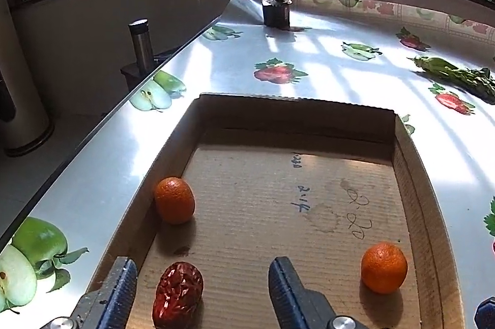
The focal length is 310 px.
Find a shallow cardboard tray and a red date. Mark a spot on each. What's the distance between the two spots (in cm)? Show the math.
Shallow cardboard tray: at (405, 164), depth ≈ 22.7 cm
Red date: at (178, 296), depth ≈ 16.3 cm
Difference across the image ≈ 20.2 cm
Depth difference = 22.7 - 16.3 = 6.4 cm
Distance = √(difference across the image² + depth difference²) = √(20.2² + 6.4²) = 21.2 cm
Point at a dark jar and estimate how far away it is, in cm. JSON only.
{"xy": [275, 7], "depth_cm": 54.9}
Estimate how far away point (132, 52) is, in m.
1.472
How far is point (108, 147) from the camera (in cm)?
28.6
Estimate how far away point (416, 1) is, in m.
0.883
